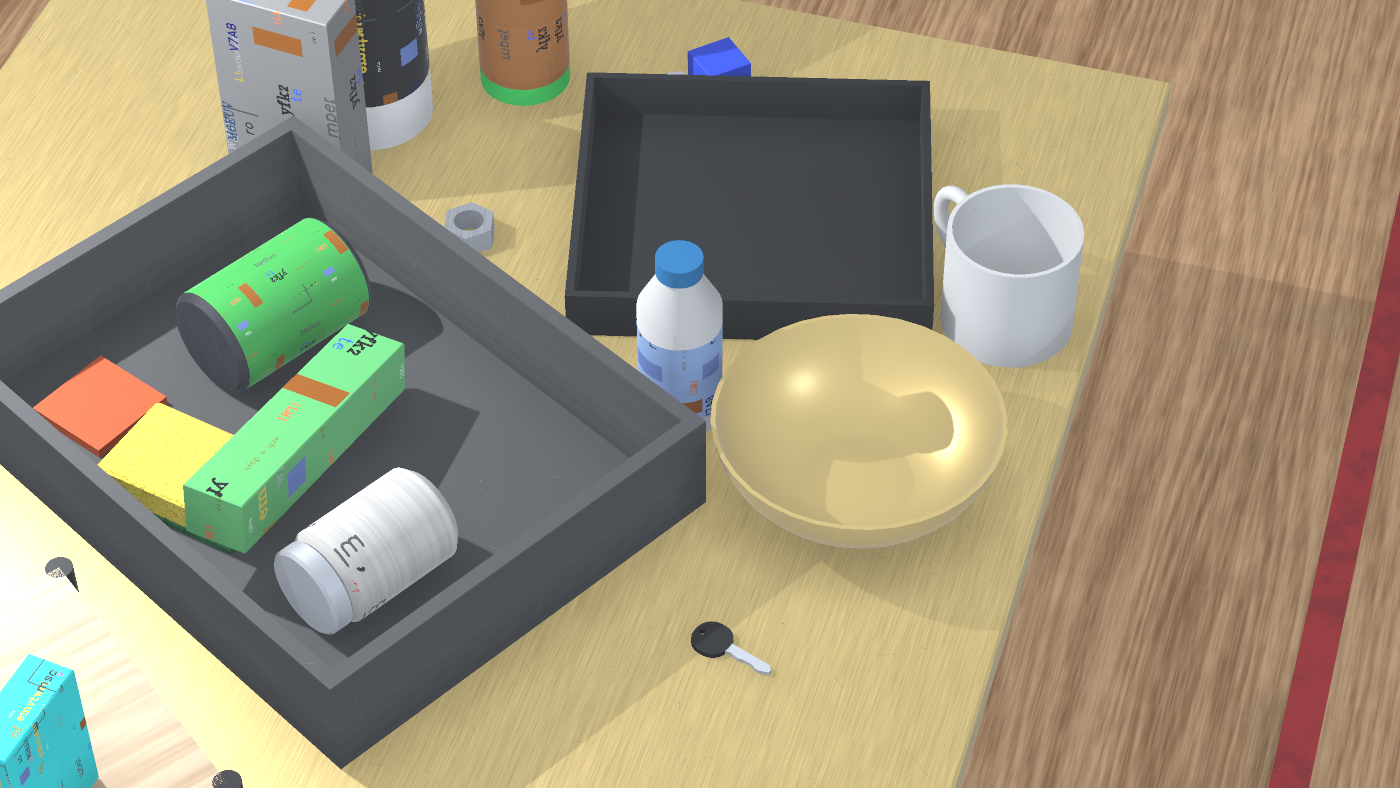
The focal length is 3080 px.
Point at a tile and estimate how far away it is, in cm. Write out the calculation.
Position in the image: (99, 405)
Opposite edges: (64, 434), (135, 377)
Apparent size = sqrt((135 - 64)^2 + (434 - 377)^2) = 91 px
Actual size: about 6.2 cm
Depth = focal length * actual size / apparent size = 3080 * 6.2 / 91 = 209.8 cm
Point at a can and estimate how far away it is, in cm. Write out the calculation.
Position in the image: (273, 304)
Opposite edges: (192, 355), (355, 251)
Apparent size = sqrt((355 - 192)^2 + (355 - 251)^2) = 193 px
Actual size: about 12.5 cm
Depth = focal length * actual size / apparent size = 3080 * 12.5 / 193 = 199.5 cm
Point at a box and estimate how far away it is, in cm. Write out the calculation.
Position in the image: (294, 438)
Opposite edges: (264, 406), (326, 468)
Apparent size = sqrt((326 - 264)^2 + (468 - 406)^2) = 88 px
Actual size: about 5.4 cm
Depth = focal length * actual size / apparent size = 3080 * 5.4 / 88 = 189.0 cm
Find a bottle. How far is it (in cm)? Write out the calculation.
Position in the image: (681, 328)
Opposite edges: (637, 336), (722, 336)
Apparent size = 722 - 637 = 85 px
Actual size: about 5.3 cm
Depth = focal length * actual size / apparent size = 3080 * 5.3 / 85 = 192.0 cm
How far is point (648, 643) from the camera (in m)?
1.87
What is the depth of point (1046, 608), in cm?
274.7
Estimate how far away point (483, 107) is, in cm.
221.6
